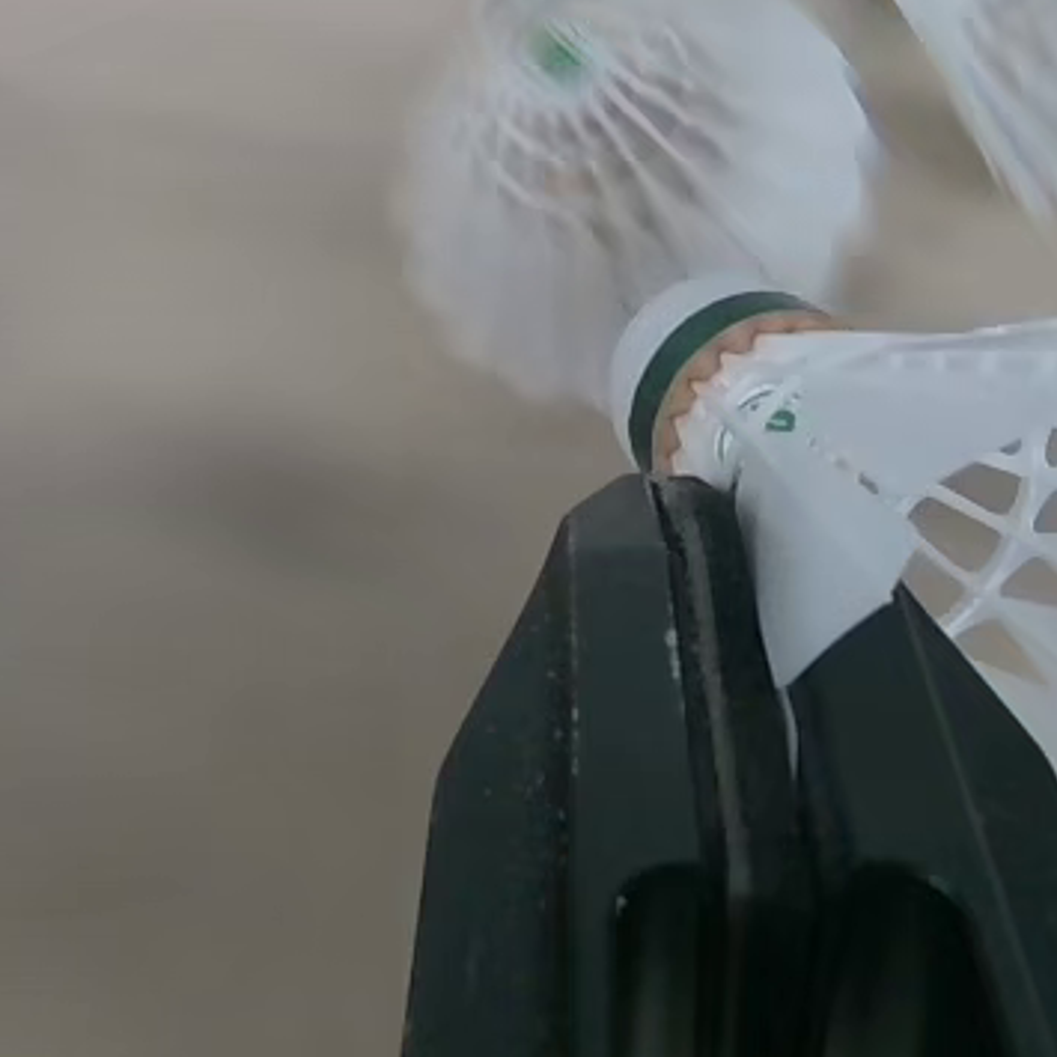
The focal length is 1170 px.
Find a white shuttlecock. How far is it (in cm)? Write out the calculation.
Pixel: (635, 132)
Edge pixels: (412, 160), (864, 217)
Apparent size = sqrt((864 - 412)^2 + (217 - 160)^2) = 456 px
Actual size: about 7.7 cm
Depth = focal length * actual size / apparent size = 1170 * 7.7 / 456 = 19.8 cm
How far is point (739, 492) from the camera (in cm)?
8.5
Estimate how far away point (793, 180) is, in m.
0.181
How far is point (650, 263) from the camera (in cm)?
17.9
